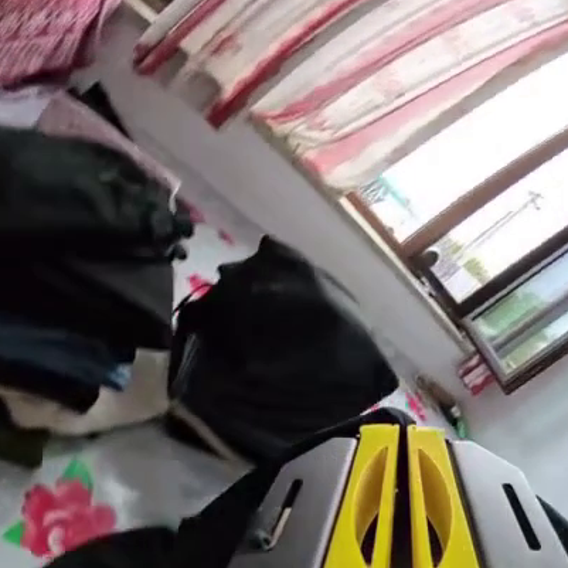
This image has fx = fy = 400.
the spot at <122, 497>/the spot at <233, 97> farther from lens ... the spot at <233, 97>
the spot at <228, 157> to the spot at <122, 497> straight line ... 1.47 m
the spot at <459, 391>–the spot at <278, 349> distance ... 2.18 m
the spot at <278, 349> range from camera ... 0.67 m
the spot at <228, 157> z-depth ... 1.75 m
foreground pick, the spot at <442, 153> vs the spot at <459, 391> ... the spot at <442, 153>
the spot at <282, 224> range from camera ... 1.90 m
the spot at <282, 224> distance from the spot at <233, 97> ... 0.61 m
